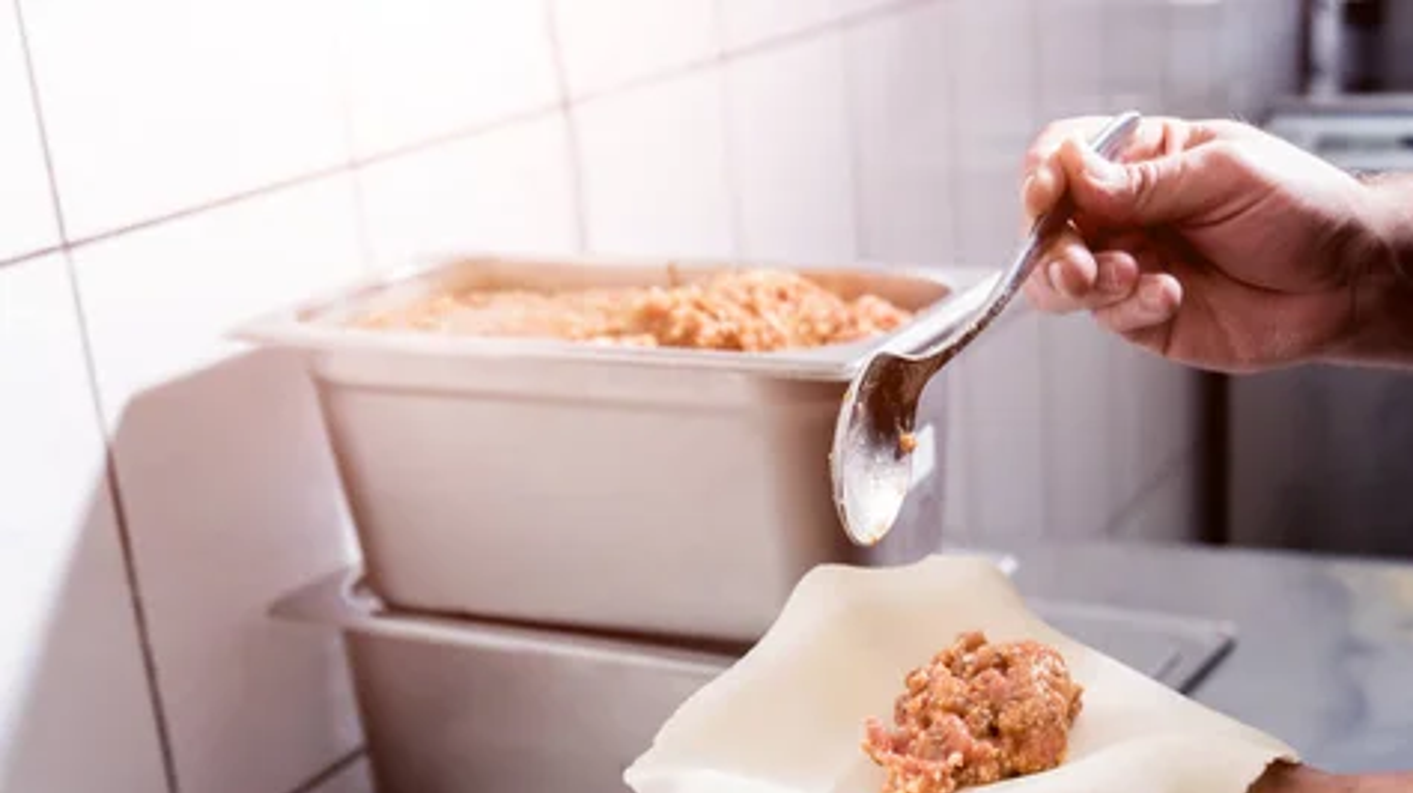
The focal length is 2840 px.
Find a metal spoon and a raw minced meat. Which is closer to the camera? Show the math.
Metal spoon: pixel (907, 380), depth ~ 107.5 cm
Raw minced meat: pixel (657, 311), depth ~ 119.6 cm
Depths: 107.5 < 119.6
Closer: metal spoon
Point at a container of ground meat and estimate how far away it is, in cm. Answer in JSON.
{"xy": [609, 430], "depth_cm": 113.6}
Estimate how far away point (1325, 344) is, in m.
1.257
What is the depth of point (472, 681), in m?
1.199
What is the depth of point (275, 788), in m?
1.273
